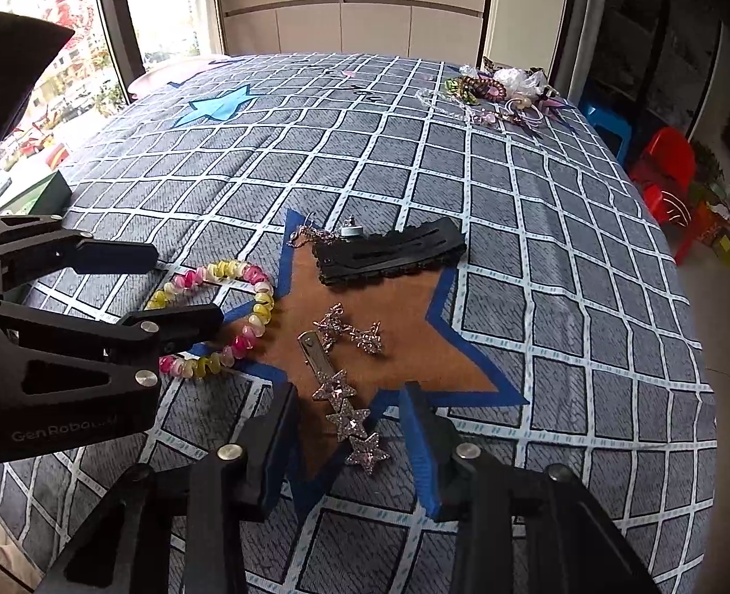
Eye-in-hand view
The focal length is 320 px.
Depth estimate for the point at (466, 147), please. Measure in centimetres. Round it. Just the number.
25
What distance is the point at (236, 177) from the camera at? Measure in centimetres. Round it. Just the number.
21
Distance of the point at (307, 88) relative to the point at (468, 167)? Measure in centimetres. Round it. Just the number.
24
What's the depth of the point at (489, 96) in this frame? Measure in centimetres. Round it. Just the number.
33
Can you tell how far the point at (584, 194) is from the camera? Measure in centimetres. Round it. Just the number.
23
